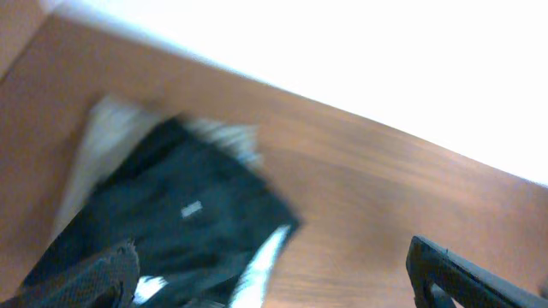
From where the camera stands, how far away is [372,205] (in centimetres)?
59.5

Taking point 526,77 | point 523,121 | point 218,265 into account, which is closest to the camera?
point 218,265

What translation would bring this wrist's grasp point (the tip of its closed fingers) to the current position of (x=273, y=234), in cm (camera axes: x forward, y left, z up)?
(34.7, 0.2, -9.4)

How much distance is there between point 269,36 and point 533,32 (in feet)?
1.367

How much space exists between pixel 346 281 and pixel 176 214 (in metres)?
0.332

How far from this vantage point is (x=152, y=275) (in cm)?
36.1

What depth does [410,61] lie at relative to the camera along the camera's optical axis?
506 mm

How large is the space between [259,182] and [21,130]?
366 millimetres

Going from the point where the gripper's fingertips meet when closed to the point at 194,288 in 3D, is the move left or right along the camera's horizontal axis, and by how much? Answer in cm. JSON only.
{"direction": "left", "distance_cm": 10.9}

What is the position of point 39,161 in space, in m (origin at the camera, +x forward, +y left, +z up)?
(0.403, 0.345, -0.010)

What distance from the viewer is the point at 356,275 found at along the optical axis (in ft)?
1.715

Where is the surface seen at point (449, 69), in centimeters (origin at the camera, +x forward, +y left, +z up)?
(50.7, -32.1, 15.6)

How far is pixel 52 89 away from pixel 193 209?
308mm

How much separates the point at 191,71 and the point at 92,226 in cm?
33.3

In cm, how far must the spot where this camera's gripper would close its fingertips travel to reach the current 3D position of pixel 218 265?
32.9

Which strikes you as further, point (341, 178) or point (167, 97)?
point (341, 178)

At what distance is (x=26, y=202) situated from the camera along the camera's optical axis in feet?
1.246

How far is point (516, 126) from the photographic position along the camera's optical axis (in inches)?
23.95

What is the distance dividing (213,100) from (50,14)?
0.316 meters

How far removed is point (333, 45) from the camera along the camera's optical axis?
1.657 ft

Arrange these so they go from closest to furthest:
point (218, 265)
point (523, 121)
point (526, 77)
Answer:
point (218, 265) → point (526, 77) → point (523, 121)

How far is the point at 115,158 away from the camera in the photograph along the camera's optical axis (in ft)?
1.389

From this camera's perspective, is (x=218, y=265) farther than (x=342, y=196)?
No

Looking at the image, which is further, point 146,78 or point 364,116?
point 364,116

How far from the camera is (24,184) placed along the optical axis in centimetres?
38.6

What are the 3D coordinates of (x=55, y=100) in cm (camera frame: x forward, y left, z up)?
(44.0, 35.3, 8.7)

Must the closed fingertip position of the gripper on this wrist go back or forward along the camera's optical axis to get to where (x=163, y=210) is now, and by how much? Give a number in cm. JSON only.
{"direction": "forward", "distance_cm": 28.8}
